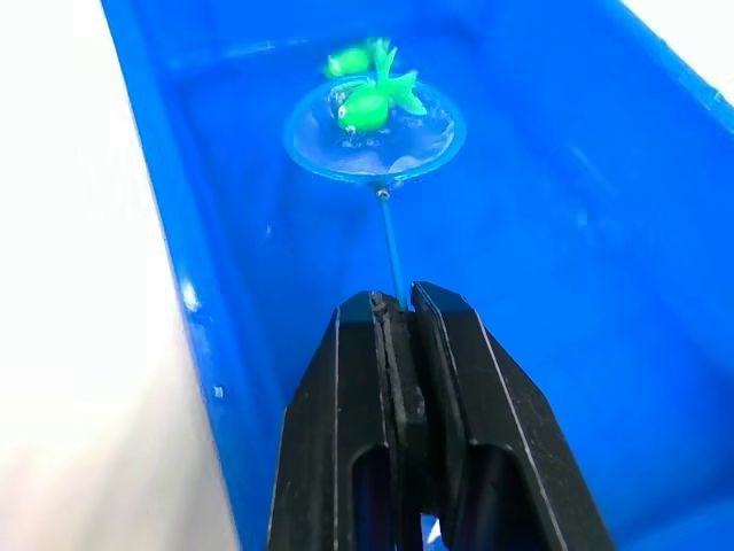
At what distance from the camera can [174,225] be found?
0.423ft

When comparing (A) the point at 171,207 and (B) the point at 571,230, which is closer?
(A) the point at 171,207

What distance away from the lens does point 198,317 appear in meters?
0.113

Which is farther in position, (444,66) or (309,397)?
(444,66)

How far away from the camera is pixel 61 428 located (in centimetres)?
17.1

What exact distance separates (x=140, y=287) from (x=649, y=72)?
0.778 feet

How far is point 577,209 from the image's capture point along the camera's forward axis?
0.221 metres

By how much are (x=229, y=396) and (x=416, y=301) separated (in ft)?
0.170

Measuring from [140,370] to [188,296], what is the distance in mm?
88

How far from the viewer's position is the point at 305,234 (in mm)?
205

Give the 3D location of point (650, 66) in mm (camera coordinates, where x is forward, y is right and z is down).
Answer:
(183, 118, -84)

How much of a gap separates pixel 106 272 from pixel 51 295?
0.080ft

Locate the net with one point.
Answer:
(389, 235)

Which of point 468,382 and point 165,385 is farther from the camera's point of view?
point 165,385

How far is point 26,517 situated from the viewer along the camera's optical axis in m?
0.156

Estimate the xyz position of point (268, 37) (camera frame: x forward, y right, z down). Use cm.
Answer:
(23.7, -5.1, -12.4)

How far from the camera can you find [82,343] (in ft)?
0.616

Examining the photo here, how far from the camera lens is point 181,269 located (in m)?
0.121
